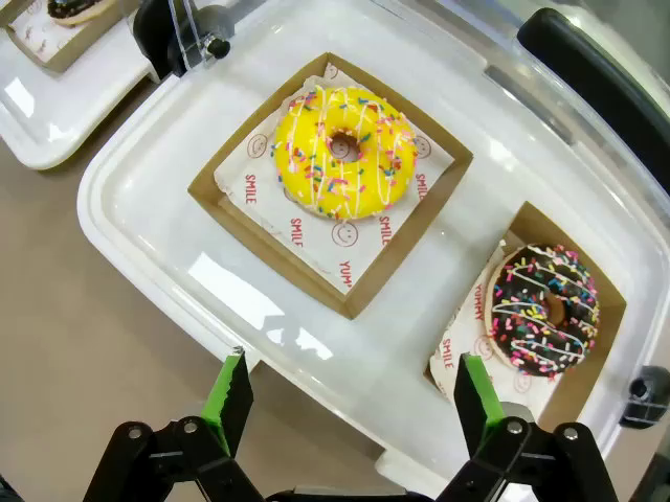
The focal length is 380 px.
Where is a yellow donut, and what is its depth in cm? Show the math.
Location: (336, 188)
Edges: (282, 122), (407, 184)
Span in pixels = √((407 − 282)² + (184 − 122)²) = 140 px
True span ≈ 9.0 cm
Depth = focal length × true span / span in pixels = 380 × 9.0 / 140 = 24.4 cm
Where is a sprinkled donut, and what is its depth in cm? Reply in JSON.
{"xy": [542, 311], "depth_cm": 22.4}
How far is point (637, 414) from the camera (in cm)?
21.8
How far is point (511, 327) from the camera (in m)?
0.223
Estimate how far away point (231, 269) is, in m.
0.240
